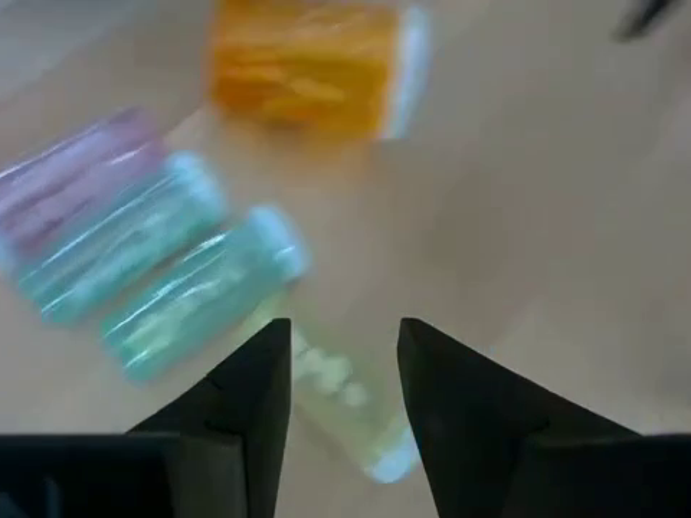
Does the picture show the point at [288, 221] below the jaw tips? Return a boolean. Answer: False.
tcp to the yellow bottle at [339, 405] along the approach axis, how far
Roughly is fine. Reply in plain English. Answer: The fingertips would come level with the yellow bottle at [339, 405] after a forward move of 4 centimeters.
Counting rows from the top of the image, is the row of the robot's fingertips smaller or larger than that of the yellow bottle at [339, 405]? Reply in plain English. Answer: The row number is smaller for the robot's fingertips.
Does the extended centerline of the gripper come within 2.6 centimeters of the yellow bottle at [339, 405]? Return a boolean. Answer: False
